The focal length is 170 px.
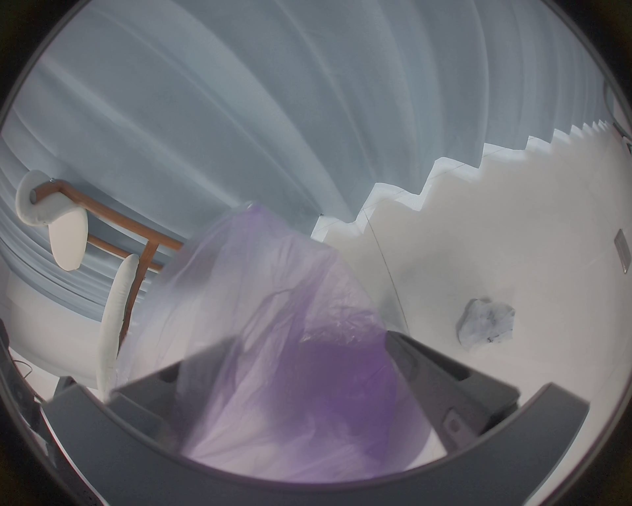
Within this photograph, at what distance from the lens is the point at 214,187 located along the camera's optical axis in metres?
0.28

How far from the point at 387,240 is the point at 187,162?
47.6 centimetres

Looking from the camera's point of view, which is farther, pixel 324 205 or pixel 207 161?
pixel 324 205

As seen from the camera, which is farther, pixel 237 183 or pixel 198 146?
pixel 237 183

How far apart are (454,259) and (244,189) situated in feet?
1.61

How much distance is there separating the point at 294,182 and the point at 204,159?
0.22 m

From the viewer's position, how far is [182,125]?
19.9 centimetres

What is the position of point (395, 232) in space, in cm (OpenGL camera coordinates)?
(21.2, 5.8, -42.3)

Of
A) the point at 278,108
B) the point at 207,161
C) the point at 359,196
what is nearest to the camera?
the point at 278,108

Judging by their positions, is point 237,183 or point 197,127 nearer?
point 197,127

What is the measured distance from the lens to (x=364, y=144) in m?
0.35

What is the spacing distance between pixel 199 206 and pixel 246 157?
19.7 centimetres

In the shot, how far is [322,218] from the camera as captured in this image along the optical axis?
547mm

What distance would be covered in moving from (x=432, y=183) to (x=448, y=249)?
21.2cm

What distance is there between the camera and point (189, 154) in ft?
0.75

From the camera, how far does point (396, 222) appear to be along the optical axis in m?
0.43

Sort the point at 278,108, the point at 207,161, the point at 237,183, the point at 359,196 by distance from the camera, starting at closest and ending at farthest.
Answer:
the point at 278,108, the point at 207,161, the point at 237,183, the point at 359,196

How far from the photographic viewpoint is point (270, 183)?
36.8 centimetres

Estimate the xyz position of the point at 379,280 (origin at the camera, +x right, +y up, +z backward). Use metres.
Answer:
(0.158, -0.063, -0.401)

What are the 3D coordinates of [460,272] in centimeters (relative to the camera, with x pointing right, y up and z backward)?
(32.2, -4.1, -30.5)

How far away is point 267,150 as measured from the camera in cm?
32.3

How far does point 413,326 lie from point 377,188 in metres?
0.38

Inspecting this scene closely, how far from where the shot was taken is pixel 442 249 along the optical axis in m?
0.34
